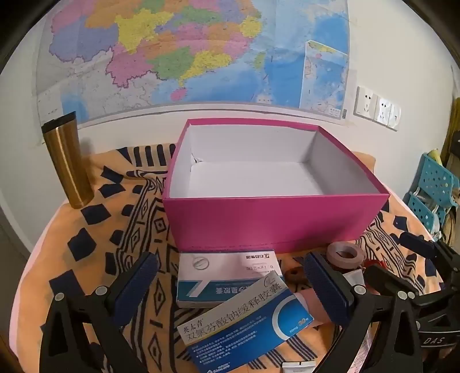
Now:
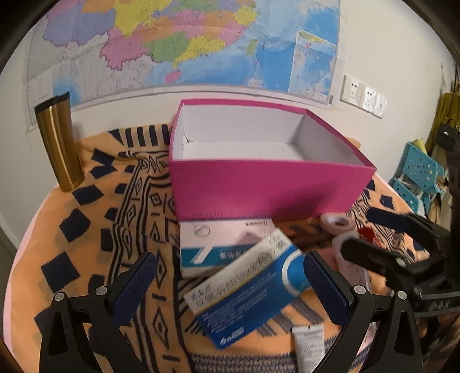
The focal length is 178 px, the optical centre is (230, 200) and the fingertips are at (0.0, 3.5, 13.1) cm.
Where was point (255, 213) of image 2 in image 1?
[257, 246]
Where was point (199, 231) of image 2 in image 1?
[198, 264]
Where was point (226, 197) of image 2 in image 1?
[227, 232]
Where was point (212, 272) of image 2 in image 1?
[208, 305]
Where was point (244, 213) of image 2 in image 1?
[246, 245]
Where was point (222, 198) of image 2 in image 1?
[223, 233]
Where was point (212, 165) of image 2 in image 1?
[213, 203]
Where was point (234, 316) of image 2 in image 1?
[222, 352]
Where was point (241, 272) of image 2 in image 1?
[232, 312]
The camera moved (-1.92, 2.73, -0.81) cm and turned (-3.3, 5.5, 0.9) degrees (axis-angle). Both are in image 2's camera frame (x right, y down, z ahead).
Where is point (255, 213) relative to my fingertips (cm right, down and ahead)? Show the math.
Same point in image 1: (257, 246)
Lens distortion: small
With the camera's turn undone = (257, 246) rotated by (3.3, -5.5, -0.9) degrees = (240, 235)
Parallax in y = 235 - 213 = 22 px
Pixels from centre = 235 - 200 = 35 px
Depth = (focal length * move down - pixels from centre * move ahead) / parallax = (178 * 2.73 - 35 * (-0.81)) / 22 = (485.94 - (-28.35)) / 22 = 514.29 / 22 = 23.4 cm
Right of the camera = (x - centre x) * depth / focal length = (255 - 230) * 23.4 / 178 = 3.3 cm
Down from the camera = (y - centre y) * depth / focal length = (213 - 200) * 23.4 / 178 = 1.7 cm
Offset = (right, down, depth) - fingertips = (3.3, 1.7, 23.4) - (0.0, 3.5, 13.1) = (3.3, -1.8, 10.3) cm
Would closing now pinch that exact spot? no
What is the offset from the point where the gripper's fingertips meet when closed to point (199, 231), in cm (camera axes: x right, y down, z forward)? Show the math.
Same point in image 1: (198, 264)
Lens distortion: too large to triangulate
Estimated depth: about 20.4 cm
Right of the camera: about -3.7 cm
Down from the camera: about 3.6 cm
Offset = (right, down, depth) - fingertips = (-3.7, 3.6, 20.4) - (0.0, 3.5, 13.1) = (-3.7, 0.1, 7.3) cm
Would closing now pinch that exact spot? no
